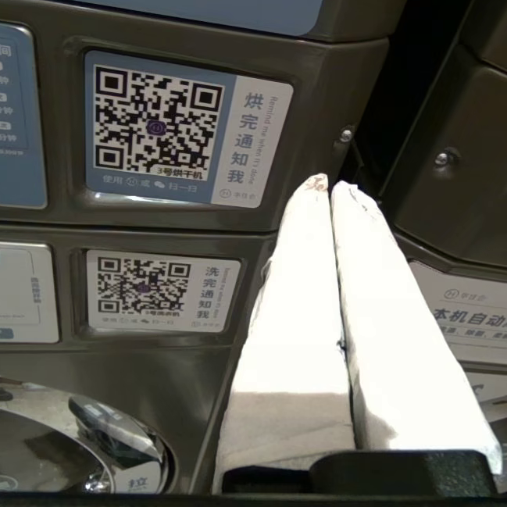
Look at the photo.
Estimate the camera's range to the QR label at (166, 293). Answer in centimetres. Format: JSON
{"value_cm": 36.1}
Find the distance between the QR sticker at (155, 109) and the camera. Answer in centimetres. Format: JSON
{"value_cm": 25.6}
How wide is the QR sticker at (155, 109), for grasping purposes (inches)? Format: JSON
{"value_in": 2.4}
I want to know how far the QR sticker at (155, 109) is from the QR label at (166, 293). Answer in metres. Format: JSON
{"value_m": 0.149}
